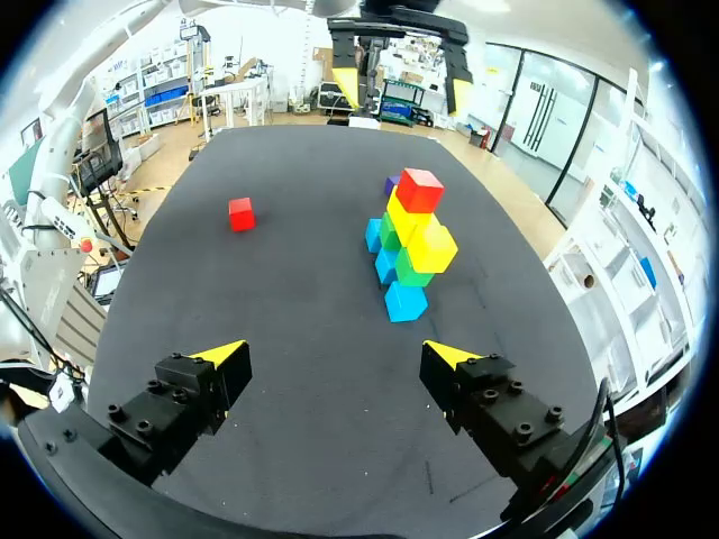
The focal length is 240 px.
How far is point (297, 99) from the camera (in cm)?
303.6
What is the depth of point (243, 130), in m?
0.545
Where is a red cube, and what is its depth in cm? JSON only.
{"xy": [420, 190], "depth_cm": 18.7}
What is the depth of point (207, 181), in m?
0.361
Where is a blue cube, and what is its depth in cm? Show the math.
Location: (406, 302)
Edges: (385, 301), (426, 301)
Size in pixels = 426 - 385 = 41 px
Actual size ≈ 4.0 cm
Distance = focal length · actual size / size in pixels = 240 · 4.0 / 41 = 23.4 cm
